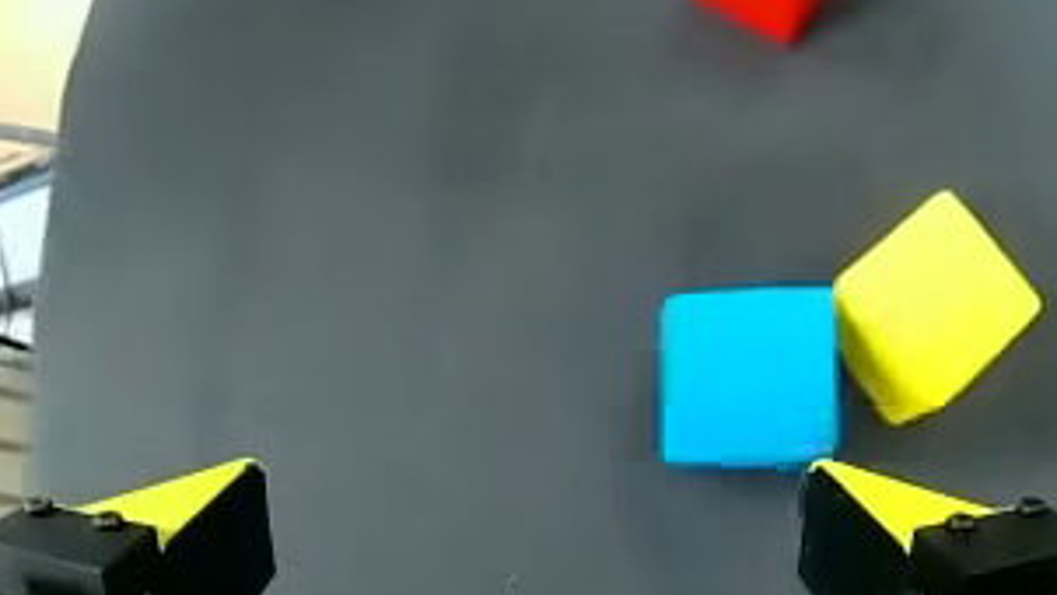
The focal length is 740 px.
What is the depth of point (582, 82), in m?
0.181
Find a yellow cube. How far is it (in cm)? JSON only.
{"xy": [932, 306], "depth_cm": 11.7}
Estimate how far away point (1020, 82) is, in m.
0.159
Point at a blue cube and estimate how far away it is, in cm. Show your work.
Position in the image: (754, 397)
Opposite edges: (750, 288), (750, 467)
Span in the image = 467 − 288 = 179 px
Physical span ≈ 3.1 cm
Depth = focal length × physical span / span in the image = 740 × 3.1 / 179 = 12.8 cm
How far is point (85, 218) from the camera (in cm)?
19.8
